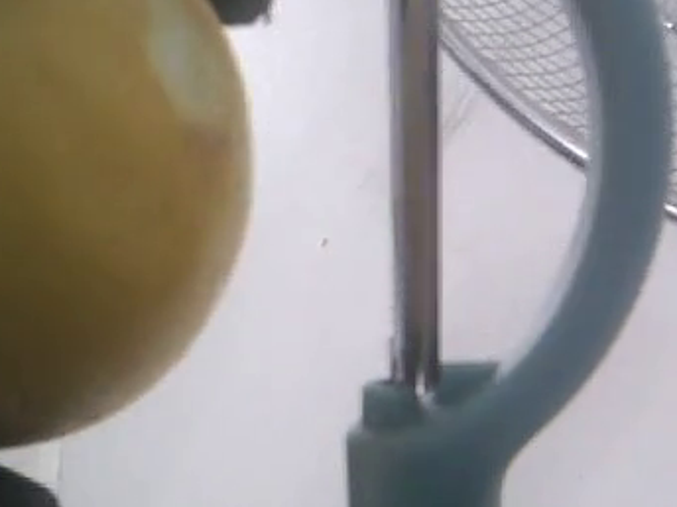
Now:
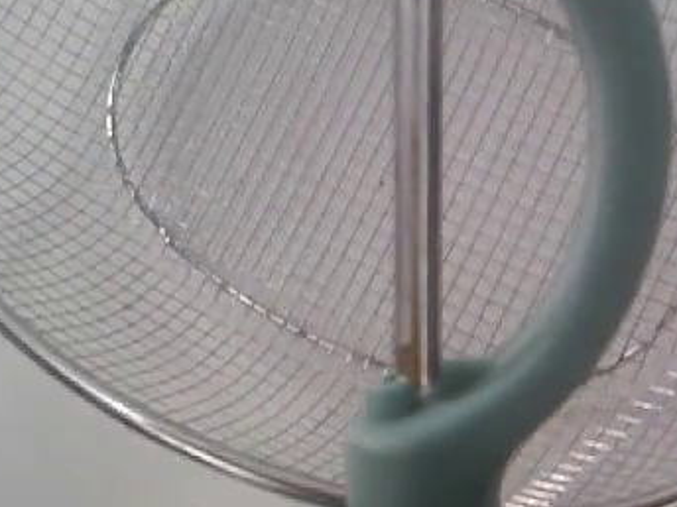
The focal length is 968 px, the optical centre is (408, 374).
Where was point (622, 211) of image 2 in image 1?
moved
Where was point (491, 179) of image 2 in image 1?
out of view
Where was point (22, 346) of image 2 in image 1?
[530, 125]
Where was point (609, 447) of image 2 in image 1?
out of view
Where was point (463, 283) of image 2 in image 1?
out of view
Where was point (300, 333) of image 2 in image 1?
out of view
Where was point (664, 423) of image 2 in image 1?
out of view
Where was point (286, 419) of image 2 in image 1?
out of view
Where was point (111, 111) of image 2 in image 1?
out of view
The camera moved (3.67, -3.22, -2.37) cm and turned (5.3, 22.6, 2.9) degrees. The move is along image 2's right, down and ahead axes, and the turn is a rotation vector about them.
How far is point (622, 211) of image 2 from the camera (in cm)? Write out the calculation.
Same point in image 1: it moved, so can't triangulate
Estimated depth ≈ 10.0 cm
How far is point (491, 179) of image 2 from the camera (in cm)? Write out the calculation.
Same point in image 1: out of view, so can't triangulate
Estimated depth ≈ 31.3 cm
